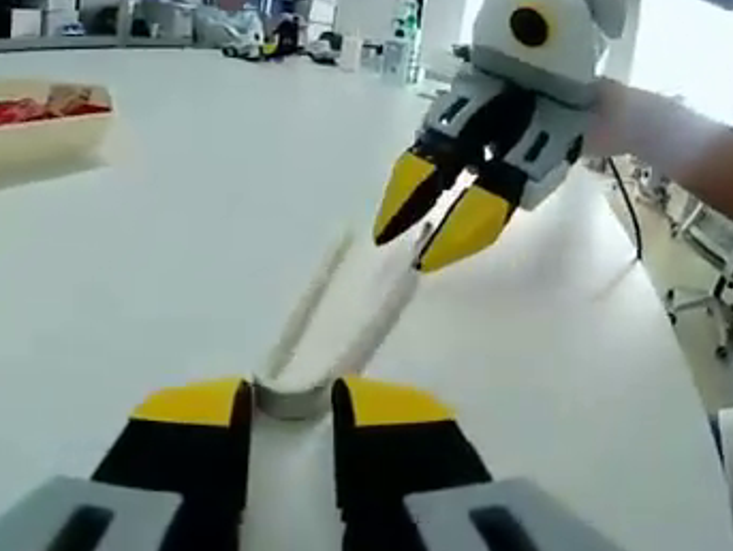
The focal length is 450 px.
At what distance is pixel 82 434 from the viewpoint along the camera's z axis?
101mm

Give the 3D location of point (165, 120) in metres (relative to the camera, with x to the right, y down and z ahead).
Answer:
(-0.199, -0.151, 0.398)

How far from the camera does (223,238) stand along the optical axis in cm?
22.0

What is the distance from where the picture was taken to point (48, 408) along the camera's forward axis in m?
0.103

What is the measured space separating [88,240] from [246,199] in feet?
0.355

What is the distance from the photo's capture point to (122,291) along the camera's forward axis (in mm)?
160

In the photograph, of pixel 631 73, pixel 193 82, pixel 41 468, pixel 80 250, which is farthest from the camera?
pixel 631 73

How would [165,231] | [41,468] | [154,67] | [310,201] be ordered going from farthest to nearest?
[154,67] → [310,201] → [165,231] → [41,468]

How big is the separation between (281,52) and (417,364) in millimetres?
1278

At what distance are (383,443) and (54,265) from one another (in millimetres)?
155

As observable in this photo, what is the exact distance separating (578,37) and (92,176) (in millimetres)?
297

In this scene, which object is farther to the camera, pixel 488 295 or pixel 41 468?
pixel 488 295

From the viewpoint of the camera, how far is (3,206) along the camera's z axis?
181 millimetres

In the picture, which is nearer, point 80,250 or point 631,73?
point 80,250

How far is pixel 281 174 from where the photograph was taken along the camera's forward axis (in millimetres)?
324

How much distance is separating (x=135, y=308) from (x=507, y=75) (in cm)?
22.8

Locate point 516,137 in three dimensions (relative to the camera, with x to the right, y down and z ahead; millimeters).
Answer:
(87, -73, 238)

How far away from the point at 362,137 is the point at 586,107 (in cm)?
30.2

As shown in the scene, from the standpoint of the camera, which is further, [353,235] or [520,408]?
[353,235]

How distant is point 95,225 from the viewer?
19.5 centimetres

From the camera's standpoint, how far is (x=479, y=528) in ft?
0.198

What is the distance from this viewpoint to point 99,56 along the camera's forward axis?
2.552 ft

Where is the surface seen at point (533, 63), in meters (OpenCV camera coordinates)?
(0.095, -0.109, 0.214)
